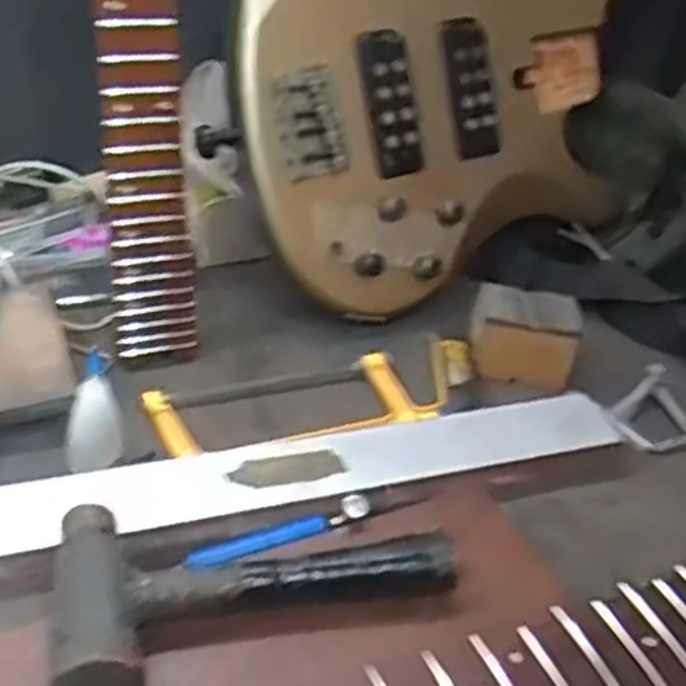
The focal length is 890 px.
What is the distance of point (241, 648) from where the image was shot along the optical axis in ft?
1.402

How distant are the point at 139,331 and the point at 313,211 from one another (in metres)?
0.156

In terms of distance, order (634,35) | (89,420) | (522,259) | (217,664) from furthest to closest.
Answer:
(634,35)
(522,259)
(89,420)
(217,664)

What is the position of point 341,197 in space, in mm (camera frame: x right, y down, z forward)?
(-1, -109, 669)

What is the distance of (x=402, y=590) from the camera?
46.2 cm

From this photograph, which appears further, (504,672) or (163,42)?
(163,42)

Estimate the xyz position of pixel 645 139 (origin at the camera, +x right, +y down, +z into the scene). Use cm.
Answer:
(26.4, -17.8, 78.7)

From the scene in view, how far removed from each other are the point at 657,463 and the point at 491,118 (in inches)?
11.57

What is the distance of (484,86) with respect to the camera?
2.335ft

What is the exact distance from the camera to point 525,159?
75.9 cm

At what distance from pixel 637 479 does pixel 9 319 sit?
431 millimetres

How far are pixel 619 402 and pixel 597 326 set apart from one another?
7.6 centimetres

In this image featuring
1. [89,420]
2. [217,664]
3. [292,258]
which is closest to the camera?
[217,664]

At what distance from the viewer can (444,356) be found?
67.3cm

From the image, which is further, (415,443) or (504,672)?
(415,443)

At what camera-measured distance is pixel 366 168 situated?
677 millimetres

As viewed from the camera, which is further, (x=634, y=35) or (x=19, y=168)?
(x=634, y=35)

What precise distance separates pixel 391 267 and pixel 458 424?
0.171 meters

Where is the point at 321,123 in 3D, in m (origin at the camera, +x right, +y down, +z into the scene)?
(-0.016, -0.160, 0.645)

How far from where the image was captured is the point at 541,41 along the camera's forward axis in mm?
759

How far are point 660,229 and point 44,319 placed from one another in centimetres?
52.6

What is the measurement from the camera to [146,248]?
0.610m

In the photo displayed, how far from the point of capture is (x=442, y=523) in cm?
49.7
